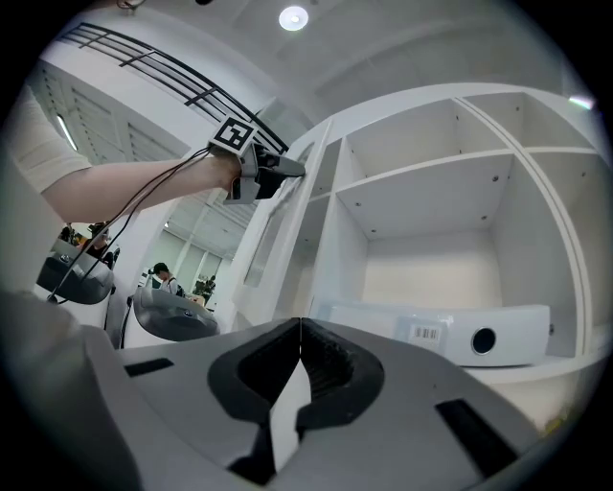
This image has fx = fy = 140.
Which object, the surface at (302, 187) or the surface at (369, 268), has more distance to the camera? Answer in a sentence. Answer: The surface at (369, 268) is further.
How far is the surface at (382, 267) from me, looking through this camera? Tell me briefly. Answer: About 0.411 m from the camera.
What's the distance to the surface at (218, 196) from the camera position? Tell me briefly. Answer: Approximately 2.113 m.
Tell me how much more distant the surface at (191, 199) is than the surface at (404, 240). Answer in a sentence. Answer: The surface at (191, 199) sits 1.975 m further back.
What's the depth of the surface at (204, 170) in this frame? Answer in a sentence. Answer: I'd estimate 0.205 m.
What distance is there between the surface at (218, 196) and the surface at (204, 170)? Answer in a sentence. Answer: I get 2.376 m.
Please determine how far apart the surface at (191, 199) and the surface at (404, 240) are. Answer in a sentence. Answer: It comes to 3.356 m.
